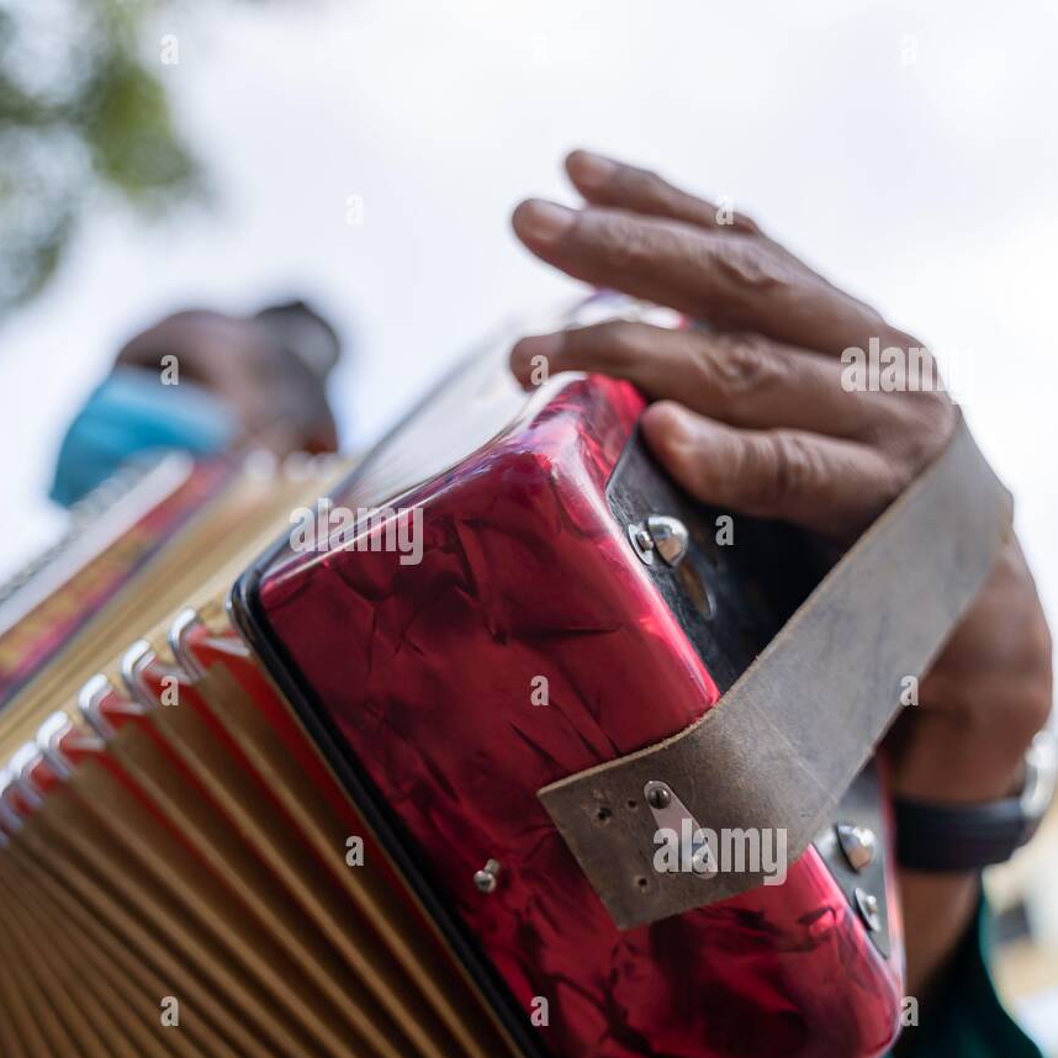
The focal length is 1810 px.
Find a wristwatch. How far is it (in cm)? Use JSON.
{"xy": [977, 821], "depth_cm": 71.4}
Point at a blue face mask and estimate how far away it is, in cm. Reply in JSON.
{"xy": [136, 428], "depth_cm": 128.0}
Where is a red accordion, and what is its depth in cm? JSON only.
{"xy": [315, 783], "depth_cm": 59.5}
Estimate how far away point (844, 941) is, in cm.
55.2
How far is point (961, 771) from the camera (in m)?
0.709
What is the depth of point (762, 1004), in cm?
55.5
